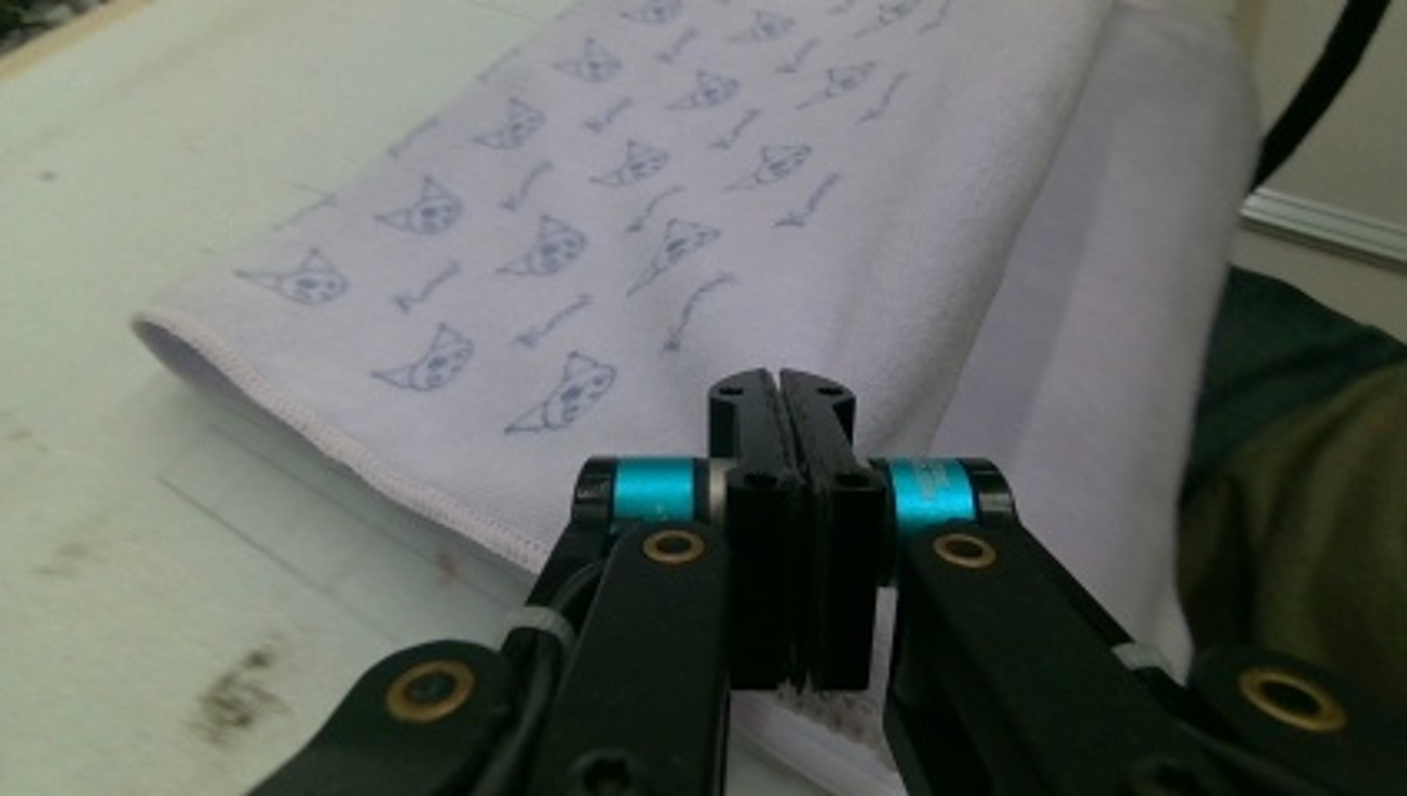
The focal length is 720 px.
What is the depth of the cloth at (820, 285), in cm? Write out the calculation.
Actual size ≈ 32.9 cm
Opposite edges: (233, 258), (1208, 303)
Apparent size = √((1208 − 233)² + (303 − 258)²) = 976 px
Depth = focal length × actual size / apparent size = 720 × 32.9 / 976 = 24.3 cm
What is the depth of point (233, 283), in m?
0.227
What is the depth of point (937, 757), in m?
0.069
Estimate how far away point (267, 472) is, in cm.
21.0
